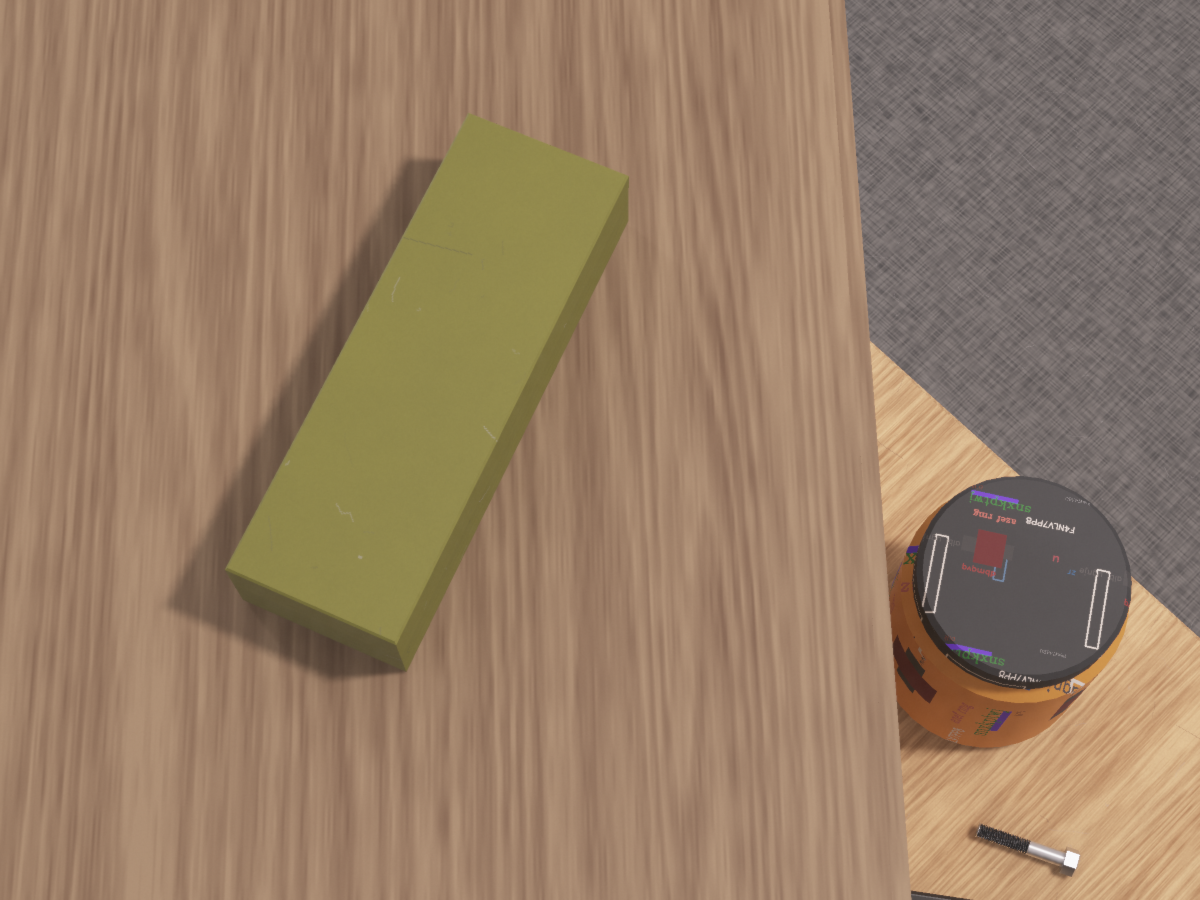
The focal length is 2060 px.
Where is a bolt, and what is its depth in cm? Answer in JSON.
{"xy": [1033, 849], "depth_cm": 79.5}
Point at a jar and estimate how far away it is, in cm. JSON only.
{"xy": [1006, 610], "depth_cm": 73.2}
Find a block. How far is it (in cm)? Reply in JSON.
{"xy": [432, 392], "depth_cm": 44.6}
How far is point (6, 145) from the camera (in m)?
0.49
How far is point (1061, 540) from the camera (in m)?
0.74
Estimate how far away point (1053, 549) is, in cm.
73.9
